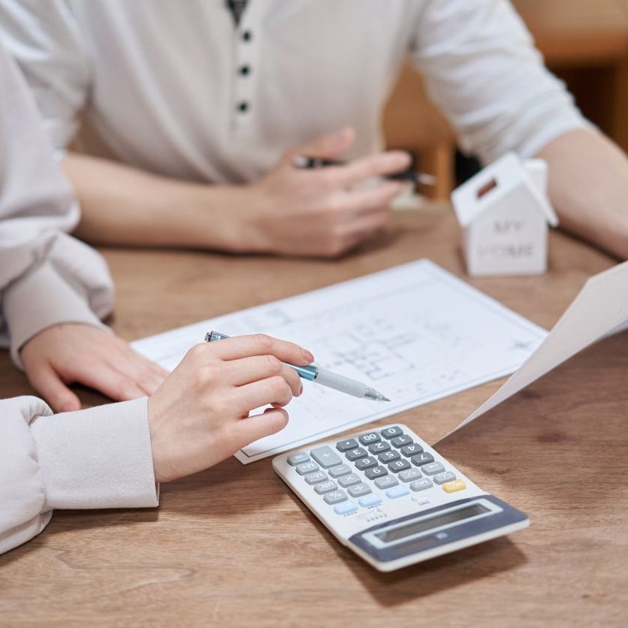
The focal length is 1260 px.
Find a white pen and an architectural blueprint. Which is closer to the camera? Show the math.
White pen: pixel (324, 376), depth ≈ 91.0 cm
Architectural blueprint: pixel (374, 344), depth ≈ 105.5 cm
Depths: 91.0 < 105.5
Answer: white pen
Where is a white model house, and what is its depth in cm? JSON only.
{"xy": [505, 218], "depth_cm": 117.6}
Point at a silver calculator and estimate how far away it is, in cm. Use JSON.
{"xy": [394, 498], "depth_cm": 83.9}
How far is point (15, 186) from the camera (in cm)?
109.9
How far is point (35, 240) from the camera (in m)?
1.089
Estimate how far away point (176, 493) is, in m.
0.879
